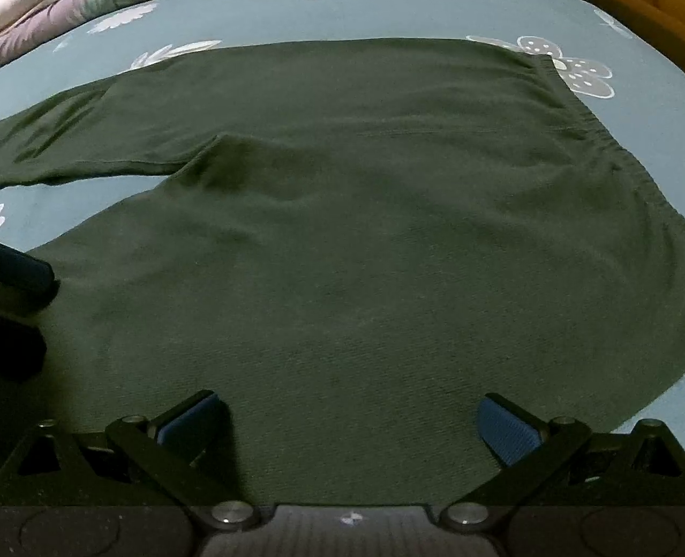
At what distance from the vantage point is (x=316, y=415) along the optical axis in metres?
0.137

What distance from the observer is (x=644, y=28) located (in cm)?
41.2

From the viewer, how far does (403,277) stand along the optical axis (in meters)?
0.167

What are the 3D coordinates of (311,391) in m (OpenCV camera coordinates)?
(-0.011, 0.041, 0.142)

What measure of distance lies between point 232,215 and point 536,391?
6.31 inches

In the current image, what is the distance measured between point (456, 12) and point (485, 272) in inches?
16.36

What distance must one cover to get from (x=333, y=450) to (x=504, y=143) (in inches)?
7.45

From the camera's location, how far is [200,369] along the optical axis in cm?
14.9

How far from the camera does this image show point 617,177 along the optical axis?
0.621 feet

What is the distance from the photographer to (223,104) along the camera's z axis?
0.265 meters

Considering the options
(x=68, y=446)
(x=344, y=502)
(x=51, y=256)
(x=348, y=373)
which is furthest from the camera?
(x=51, y=256)

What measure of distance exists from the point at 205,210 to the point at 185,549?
178mm

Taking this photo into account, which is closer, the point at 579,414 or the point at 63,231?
the point at 579,414

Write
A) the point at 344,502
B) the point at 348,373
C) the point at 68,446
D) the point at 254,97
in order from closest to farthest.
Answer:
1. the point at 68,446
2. the point at 344,502
3. the point at 348,373
4. the point at 254,97

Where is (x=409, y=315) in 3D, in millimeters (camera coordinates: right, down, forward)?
(26, 14, 156)

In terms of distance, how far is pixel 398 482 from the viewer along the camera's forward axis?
122 millimetres

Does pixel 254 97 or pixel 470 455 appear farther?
pixel 254 97

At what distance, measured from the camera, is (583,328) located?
144mm

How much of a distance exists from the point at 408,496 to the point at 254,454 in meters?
0.056

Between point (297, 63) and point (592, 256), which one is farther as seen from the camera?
point (297, 63)

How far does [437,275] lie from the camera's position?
16.6 centimetres

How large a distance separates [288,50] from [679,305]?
0.350m

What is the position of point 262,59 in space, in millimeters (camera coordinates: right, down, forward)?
(-71, -194, 311)
